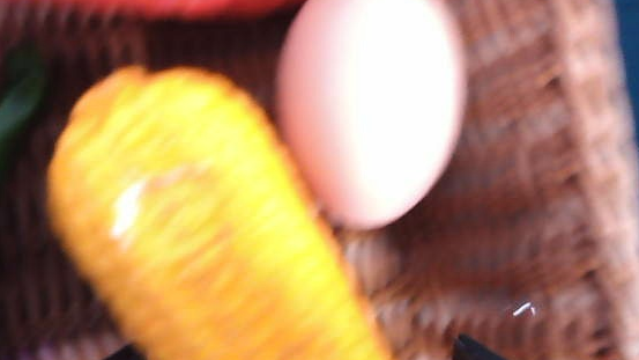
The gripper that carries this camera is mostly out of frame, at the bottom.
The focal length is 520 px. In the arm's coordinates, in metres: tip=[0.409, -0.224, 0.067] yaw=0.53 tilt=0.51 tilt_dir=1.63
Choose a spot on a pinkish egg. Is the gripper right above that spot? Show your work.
Pinkish egg: at (372, 94)
Where the gripper would land: (306, 352)
Offset right in the image ≈ 0.012 m
Offset up in the image ≈ 0.059 m
Image right, in the arm's axes = (cos(yaw), sin(yaw)) = (cos(0.53), sin(0.53)) = (0.863, 0.506)
Image up, in the arm's axes = (-sin(yaw), cos(yaw)) = (-0.506, 0.863)
Move = offset right × image right + offset up × image up = 0.012 × (0.863, 0.506) + 0.059 × (-0.506, 0.863) = (-0.019, 0.057) m
Goal = tip + move = (0.409, -0.224) + (-0.019, 0.057) = (0.390, -0.167) m
Distance to move = √((-0.019)² + 0.057²) = 0.060 m
Lined up (within 0.02 m)? 0.060 ≥ 0.02, so no
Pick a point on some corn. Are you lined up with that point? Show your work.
Corn: at (235, 331)
Where the gripper would land: (306, 352)
Offset right in the image ≈ -0.019 m
Offset up in the image ≈ 0.008 m
Image right, in the arm's axes = (cos(yaw), sin(yaw)) = (cos(0.53), sin(0.53)) = (0.863, 0.506)
Image up, in the arm's axes = (-sin(yaw), cos(yaw)) = (-0.506, 0.863)
Move = offset right × image right + offset up × image up = -0.019 × (0.863, 0.506) + 0.008 × (-0.506, 0.863) = (-0.020, -0.003) m
Goal = tip + move = (0.409, -0.224) + (-0.020, -0.003) = (0.389, -0.227) m
Distance to move = √((-0.020)² + (-0.003)²) = 0.02022 m
Lined up (within 0.02 m)? 0.02022 ≥ 0.02, so no
